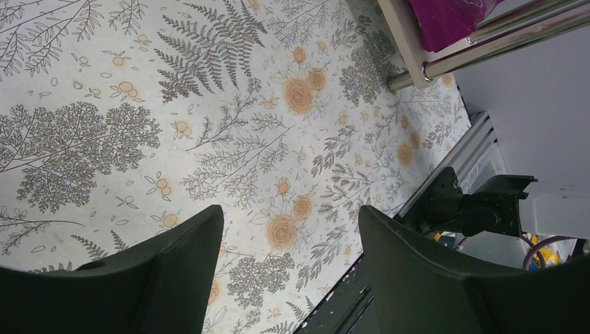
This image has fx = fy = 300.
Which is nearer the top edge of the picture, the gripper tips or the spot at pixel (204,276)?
The gripper tips

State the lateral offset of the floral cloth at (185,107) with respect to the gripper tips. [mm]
Left 112 mm

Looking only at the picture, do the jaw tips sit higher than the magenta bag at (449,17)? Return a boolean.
False

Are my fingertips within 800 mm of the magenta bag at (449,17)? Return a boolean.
True

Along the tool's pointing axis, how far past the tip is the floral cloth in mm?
Approximately 164 mm

